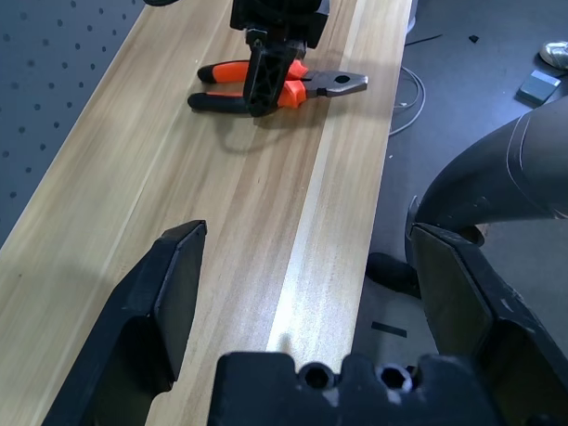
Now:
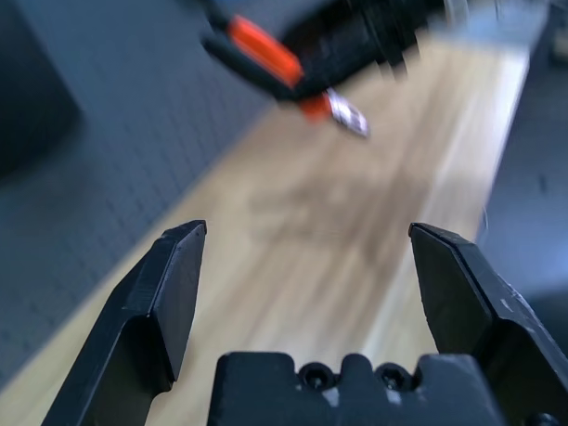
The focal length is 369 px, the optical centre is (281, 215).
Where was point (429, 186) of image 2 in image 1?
[338, 42]
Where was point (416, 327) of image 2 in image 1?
[345, 198]
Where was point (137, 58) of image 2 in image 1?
out of view
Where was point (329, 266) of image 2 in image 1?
[243, 159]
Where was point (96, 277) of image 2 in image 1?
out of view
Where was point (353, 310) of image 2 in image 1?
[276, 198]
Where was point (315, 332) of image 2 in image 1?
[239, 232]
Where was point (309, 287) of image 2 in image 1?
[225, 186]
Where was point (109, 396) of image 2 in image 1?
on the gripper
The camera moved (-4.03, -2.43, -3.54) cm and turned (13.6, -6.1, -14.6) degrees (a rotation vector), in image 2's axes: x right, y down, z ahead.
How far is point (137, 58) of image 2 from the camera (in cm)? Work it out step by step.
Match in image 1: out of view, so can't triangulate
Depth by eye ≈ 29.3 cm
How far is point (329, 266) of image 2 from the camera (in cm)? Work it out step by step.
Match in image 1: (243, 159)
Lens distortion: small
Without the rotation = (243, 159) rotated by (-13.6, 6.1, 14.6) degrees = (286, 244)
Parallax in x = 286 − 329 = -43 px
Pixels from centre = 286 − 281 = 5 px
Depth = (focal length × move right − pixels from centre × move ahead) ÷ parallax = (369 × (-4.03) − 5 × (-3.54)) ÷ (-43) = (-1487.07 − (-17.7)) ÷ (-43) = -1469.37 ÷ (-43) = 34.2 cm
